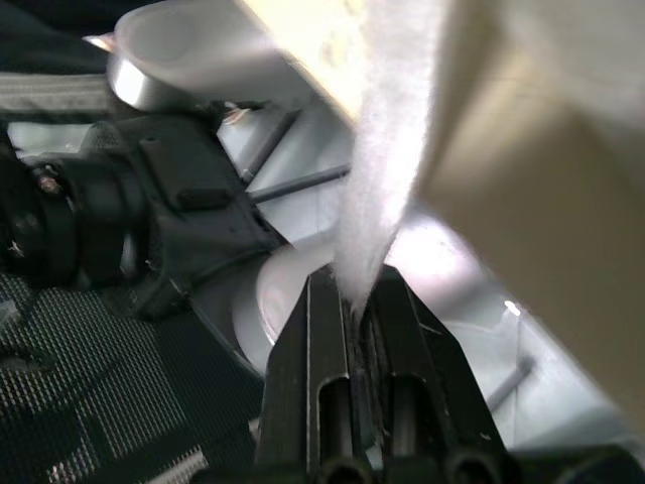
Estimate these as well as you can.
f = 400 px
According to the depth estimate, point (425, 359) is 6.6 cm from the camera.
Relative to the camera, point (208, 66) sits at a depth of 28.1 cm.
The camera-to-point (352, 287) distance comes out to 7.8 cm.
